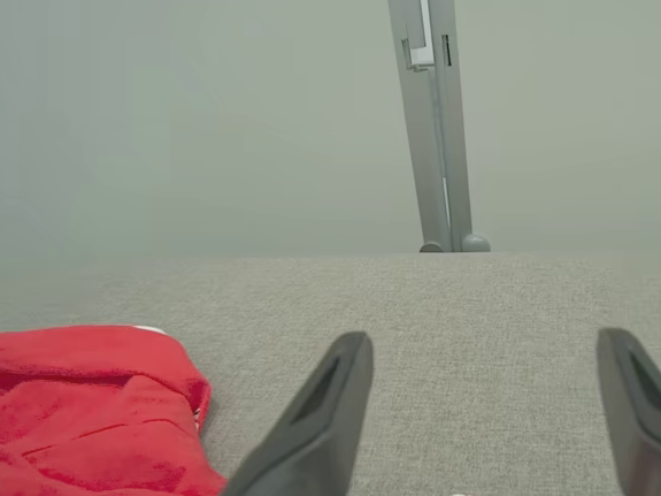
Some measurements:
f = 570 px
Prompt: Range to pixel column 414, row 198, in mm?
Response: 720 mm

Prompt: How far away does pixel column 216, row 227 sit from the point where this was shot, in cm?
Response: 83.3 cm

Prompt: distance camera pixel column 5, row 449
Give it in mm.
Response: 271 mm

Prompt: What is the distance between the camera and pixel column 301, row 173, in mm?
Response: 753 mm

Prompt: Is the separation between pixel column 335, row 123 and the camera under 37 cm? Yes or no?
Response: no

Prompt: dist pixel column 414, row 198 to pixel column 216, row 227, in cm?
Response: 28.2 cm

